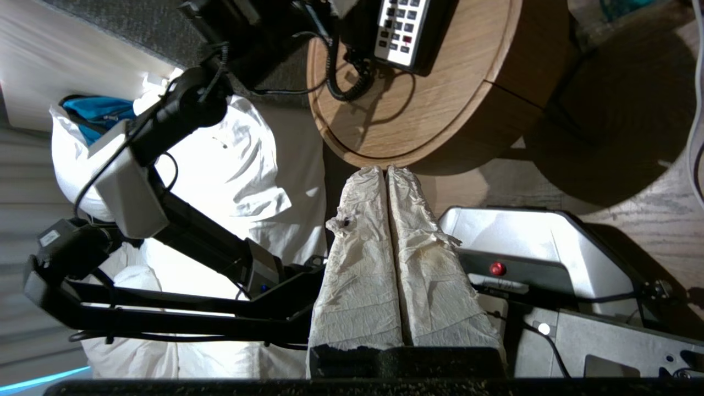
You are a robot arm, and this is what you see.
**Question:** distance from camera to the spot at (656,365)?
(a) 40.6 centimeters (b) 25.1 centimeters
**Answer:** a

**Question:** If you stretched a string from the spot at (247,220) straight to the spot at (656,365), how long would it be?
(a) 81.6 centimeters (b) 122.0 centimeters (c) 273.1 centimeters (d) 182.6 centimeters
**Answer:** a

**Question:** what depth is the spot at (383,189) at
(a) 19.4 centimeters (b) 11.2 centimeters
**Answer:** b

